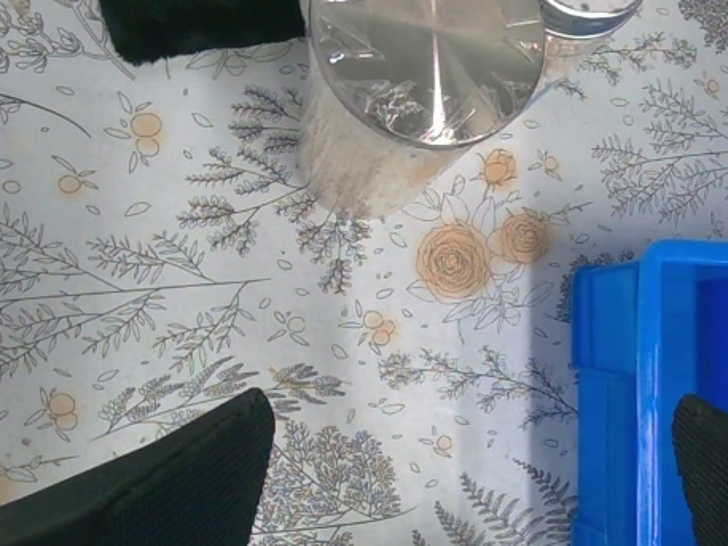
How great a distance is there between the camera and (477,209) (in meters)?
0.355

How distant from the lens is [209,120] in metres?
0.342

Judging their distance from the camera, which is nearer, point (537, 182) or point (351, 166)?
point (351, 166)

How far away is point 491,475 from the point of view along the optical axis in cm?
34.4

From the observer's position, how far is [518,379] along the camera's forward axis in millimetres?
350

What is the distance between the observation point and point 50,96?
1.096ft

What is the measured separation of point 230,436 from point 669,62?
0.355 metres

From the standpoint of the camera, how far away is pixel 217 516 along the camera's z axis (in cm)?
12.1

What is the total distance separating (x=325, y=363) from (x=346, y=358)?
1.0 centimetres

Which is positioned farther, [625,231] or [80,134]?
[625,231]

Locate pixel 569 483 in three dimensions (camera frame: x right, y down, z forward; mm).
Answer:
(110, 113, 349)

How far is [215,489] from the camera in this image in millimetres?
120

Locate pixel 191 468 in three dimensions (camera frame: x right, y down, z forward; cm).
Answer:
(-2.6, 3.1, 11.1)

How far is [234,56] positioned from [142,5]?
0.043 meters

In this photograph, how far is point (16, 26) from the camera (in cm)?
33.5

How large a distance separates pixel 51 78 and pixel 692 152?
327 mm

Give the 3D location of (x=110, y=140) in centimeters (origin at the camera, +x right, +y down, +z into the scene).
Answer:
(-11.1, -5.9, 33.6)

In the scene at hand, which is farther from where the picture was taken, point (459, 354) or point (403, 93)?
point (459, 354)

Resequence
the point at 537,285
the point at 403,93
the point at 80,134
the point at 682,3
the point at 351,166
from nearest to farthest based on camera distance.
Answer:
the point at 403,93 → the point at 351,166 → the point at 80,134 → the point at 537,285 → the point at 682,3

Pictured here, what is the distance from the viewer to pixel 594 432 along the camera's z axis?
326mm

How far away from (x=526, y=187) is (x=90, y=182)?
208mm

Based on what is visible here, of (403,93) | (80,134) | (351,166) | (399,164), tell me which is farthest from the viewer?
(80,134)

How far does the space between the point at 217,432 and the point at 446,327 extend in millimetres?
236
